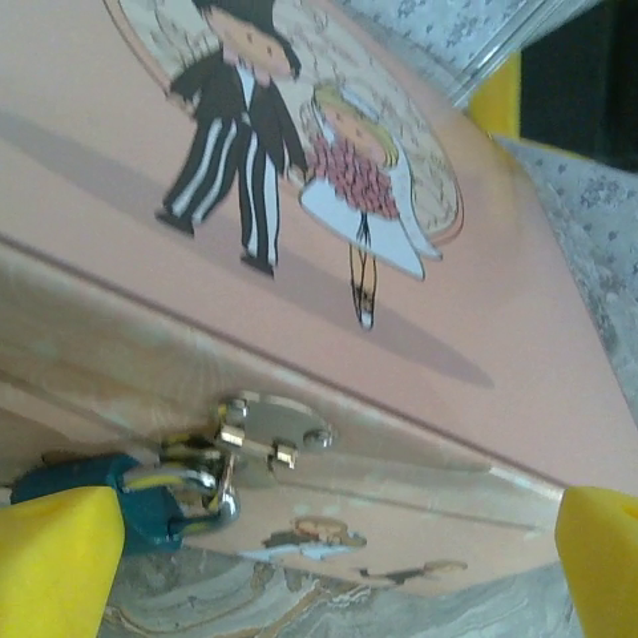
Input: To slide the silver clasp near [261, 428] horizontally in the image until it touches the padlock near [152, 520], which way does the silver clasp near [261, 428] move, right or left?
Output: Left
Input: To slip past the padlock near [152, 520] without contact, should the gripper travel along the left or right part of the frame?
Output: Right
